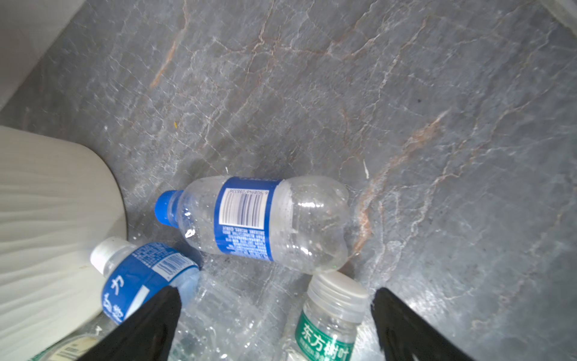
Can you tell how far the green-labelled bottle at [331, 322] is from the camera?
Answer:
About 13.2 centimeters
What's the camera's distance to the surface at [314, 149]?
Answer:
About 17.9 centimeters
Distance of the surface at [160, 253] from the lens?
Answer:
About 17.5 centimeters
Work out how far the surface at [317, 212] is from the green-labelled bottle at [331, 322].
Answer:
About 6.9 centimeters
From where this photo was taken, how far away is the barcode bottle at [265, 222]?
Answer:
About 12.7 centimeters
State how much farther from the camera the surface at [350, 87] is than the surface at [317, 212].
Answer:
About 4.4 centimeters
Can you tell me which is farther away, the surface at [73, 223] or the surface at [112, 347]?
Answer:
The surface at [73, 223]
